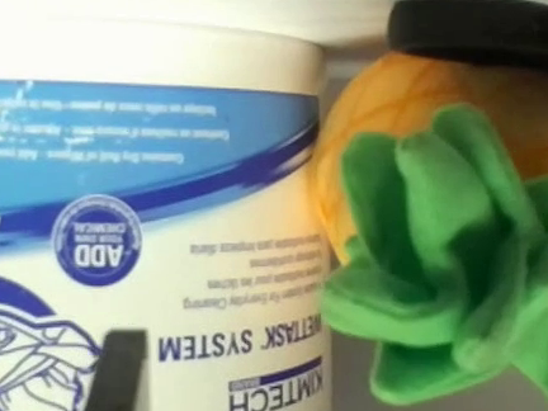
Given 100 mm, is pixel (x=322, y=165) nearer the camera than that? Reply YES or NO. NO.
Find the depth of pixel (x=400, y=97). 23.9 cm.
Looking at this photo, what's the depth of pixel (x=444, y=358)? 19.0 cm.
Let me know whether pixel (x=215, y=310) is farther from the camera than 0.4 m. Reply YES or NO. NO.
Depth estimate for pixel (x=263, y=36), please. 26.2 cm.
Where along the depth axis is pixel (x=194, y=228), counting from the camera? 24.6 cm.
